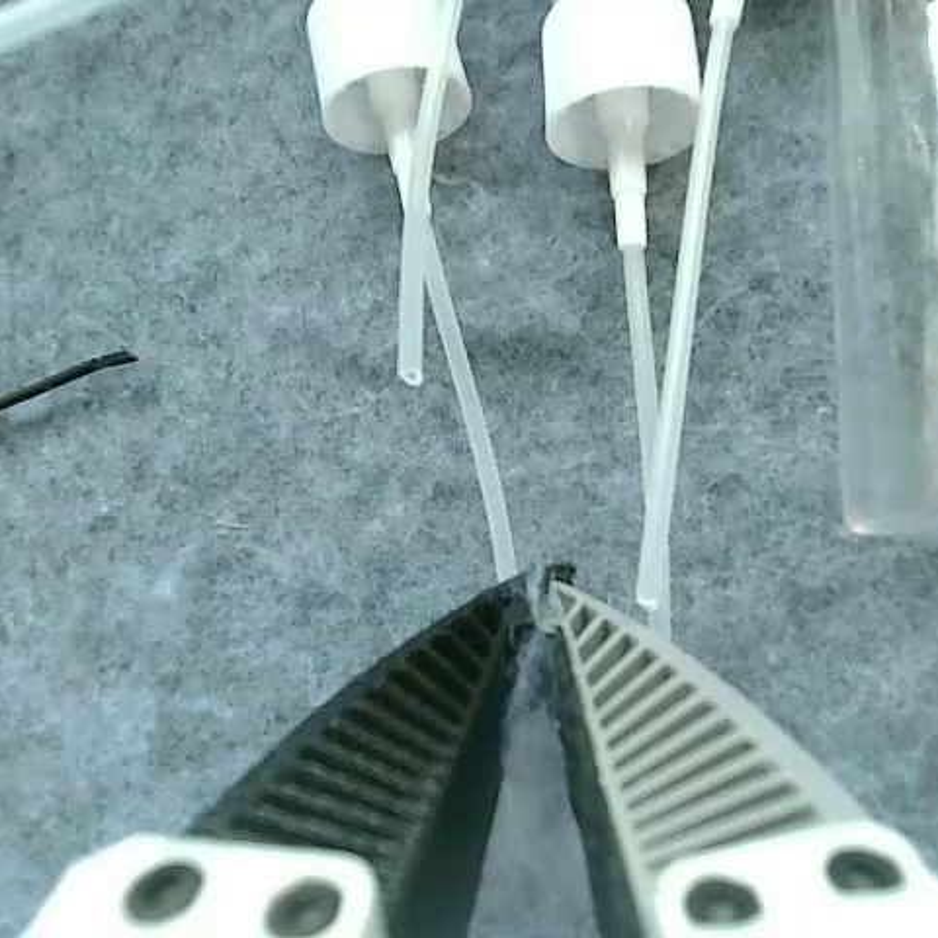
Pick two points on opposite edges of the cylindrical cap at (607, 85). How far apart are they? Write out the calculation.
True size ≈ 2.1 cm
Edge pixels: (546, 85), (698, 85)
Apparent size = 698 − 546 = 152 px
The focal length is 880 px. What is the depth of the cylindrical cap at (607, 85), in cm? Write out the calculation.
Depth = focal length × true size ÷ apparent size = 880 × 2.1 ÷ 152 = 12.2 cm
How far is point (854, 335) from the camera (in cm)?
12.8
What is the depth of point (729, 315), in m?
0.132
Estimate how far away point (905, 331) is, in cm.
12.6
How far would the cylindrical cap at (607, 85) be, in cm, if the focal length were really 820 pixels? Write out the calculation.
Depth = focal length × true size ÷ apparent size = 820 × 2.1 ÷ 152 = 11.3 cm
